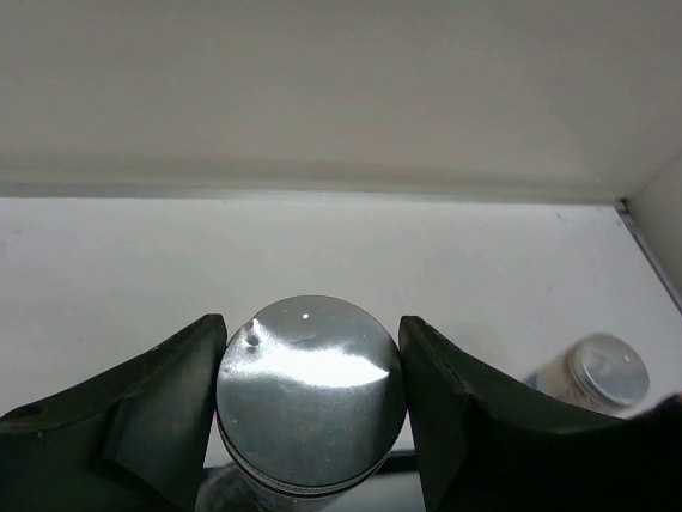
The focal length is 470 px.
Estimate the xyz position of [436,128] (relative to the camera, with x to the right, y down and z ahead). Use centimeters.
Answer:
(11.2, -15.0, 56.1)

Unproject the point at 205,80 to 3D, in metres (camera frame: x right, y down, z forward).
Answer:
(-0.133, -0.171, 0.457)

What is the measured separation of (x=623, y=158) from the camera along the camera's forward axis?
66.6 cm

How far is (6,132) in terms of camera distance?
467 mm

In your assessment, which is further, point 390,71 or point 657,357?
point 657,357

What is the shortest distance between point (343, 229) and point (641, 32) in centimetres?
37.2

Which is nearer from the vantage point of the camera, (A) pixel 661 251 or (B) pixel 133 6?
(B) pixel 133 6

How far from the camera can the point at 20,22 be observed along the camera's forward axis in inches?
15.00

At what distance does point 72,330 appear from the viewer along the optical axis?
420mm

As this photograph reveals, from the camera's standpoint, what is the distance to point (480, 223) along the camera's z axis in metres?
0.631

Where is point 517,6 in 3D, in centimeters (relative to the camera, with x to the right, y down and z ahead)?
(16.4, -23.2, 44.5)

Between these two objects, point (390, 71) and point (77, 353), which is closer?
point (77, 353)

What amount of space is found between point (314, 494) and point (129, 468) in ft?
0.223

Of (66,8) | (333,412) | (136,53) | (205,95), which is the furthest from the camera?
(205,95)

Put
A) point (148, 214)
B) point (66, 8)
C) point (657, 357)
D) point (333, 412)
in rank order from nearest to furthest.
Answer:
point (333, 412), point (66, 8), point (148, 214), point (657, 357)

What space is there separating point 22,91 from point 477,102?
1.532ft

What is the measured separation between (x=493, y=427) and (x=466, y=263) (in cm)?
53.5

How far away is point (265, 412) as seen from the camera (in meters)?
0.132

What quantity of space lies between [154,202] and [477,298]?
39.1 centimetres

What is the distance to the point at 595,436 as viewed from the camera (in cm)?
4.2

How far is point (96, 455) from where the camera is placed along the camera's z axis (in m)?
0.064

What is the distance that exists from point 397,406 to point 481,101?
47.6 centimetres

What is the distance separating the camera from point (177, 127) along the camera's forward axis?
0.498m
